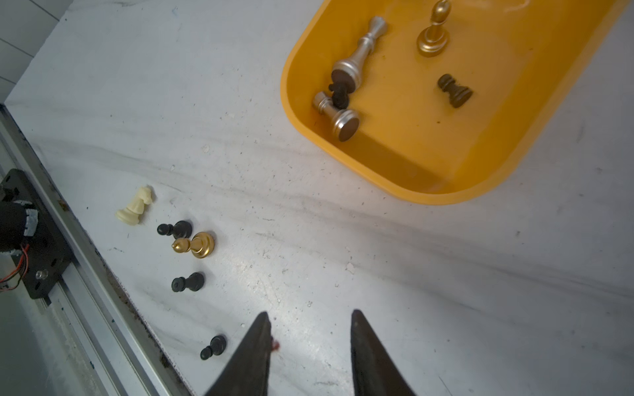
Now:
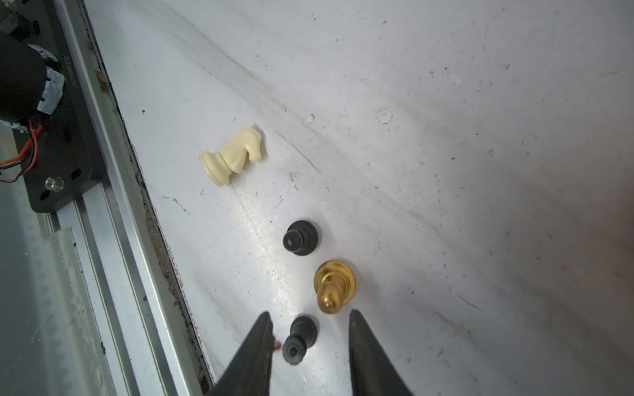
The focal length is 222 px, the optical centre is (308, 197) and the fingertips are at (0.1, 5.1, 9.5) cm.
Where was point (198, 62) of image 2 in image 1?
[111, 166]
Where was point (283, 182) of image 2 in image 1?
[168, 207]
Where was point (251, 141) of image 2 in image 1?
[143, 193]
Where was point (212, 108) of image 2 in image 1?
[123, 187]
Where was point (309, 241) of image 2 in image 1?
[188, 229]
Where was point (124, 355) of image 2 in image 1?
[108, 365]
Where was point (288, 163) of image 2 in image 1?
[167, 196]
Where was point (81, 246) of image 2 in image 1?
[66, 308]
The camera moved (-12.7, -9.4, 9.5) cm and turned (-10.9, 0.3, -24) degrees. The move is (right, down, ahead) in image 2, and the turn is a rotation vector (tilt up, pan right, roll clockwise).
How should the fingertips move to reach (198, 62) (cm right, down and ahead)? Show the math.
In image 1: (111, 166)
Lens distortion: small
With the camera's turn undone = (111, 166) rotated by (10.9, -0.3, 24) degrees = (134, 35)
Parallax in x = 134 − 198 = -64 px
Pixels from centre = 134 − 308 = -174 px
Depth = (focal length × move right − pixels from centre × move ahead) ÷ parallax = (222 × (-12.7) − (-174) × 9.5) ÷ (-64) = (-2819.4 − (-1653)) ÷ (-64) = -1166.4 ÷ (-64) = 18.2 cm
Right of the camera ≈ -9.0 cm
Down from the camera ≈ -10.3 cm
Offset = (right, down, depth) − fingertips = (-9.0, -10.3, 18.2) − (0.1, 5.1, 9.5) = (-9.1, -15.4, 8.7) cm
Would the fingertips close on that exact spot? no
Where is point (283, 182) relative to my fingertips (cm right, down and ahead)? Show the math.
In image 1: (168, 207)
Lens distortion: small
With the camera's turn undone = (168, 207) rotated by (10.9, -0.3, 24) degrees = (179, 105)
Parallax in x = 179 − 283 = -104 px
Pixels from centre = 179 − 308 = -129 px
Depth = (focal length × move right − pixels from centre × move ahead) ÷ parallax = (222 × (-12.7) − (-129) × 9.5) ÷ (-104) = (-2819.4 − (-1225.5)) ÷ (-104) = -1593.9 ÷ (-104) = 15.3 cm
Right of the camera = (x − centre x) × depth ÷ focal length = (283 − 308) × 15.3 ÷ 222 = -1.7 cm
Down from the camera = (y − centre y) × depth ÷ focal length = (182 − 197) × 15.3 ÷ 222 = -1.0 cm
Offset = (right, down, depth) − fingertips = (-1.7, -1.0, 15.3) − (0.1, 5.1, 9.5) = (-1.8, -6.1, 5.8) cm
Would the fingertips close on that exact spot? no
